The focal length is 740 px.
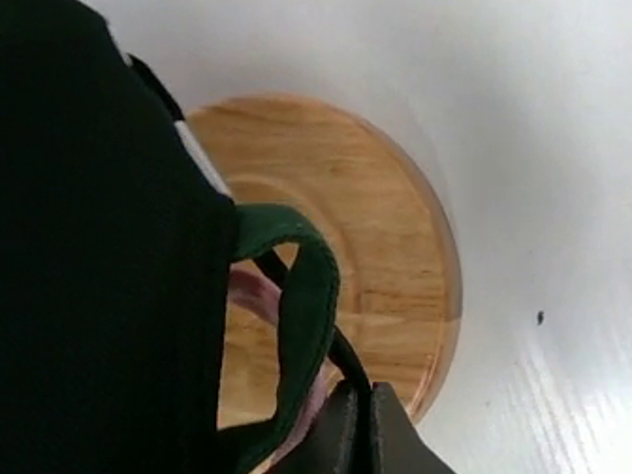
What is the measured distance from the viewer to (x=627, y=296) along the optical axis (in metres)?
0.243

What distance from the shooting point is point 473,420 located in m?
0.268

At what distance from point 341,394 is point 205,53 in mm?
213

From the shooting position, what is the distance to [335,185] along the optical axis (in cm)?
26.1

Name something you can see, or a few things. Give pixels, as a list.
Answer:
- green strap [301, 307]

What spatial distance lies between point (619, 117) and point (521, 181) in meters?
0.038

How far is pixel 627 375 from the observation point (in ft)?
0.799

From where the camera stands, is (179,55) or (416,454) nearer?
(416,454)

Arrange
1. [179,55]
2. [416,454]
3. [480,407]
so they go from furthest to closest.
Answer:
1. [179,55]
2. [480,407]
3. [416,454]

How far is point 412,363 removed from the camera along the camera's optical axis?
0.253 m

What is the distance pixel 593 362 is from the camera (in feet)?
0.815

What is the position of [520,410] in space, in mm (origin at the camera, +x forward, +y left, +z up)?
(260, -75, -64)

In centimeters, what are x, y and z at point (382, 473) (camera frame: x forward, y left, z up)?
(9.4, -0.9, -3.1)

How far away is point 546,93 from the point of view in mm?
254

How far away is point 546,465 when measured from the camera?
257 mm

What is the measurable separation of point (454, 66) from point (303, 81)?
60 millimetres

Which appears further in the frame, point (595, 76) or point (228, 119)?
point (228, 119)

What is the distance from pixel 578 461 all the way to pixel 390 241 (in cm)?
10.4
